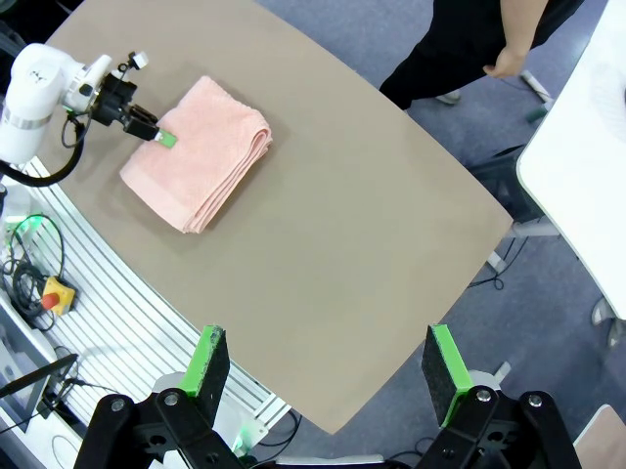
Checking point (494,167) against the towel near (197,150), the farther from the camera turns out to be point (494,167).
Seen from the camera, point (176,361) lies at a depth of 787 millimetres.
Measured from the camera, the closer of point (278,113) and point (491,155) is point (278,113).
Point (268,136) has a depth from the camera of 624 millimetres.
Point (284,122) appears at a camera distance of 664 millimetres.
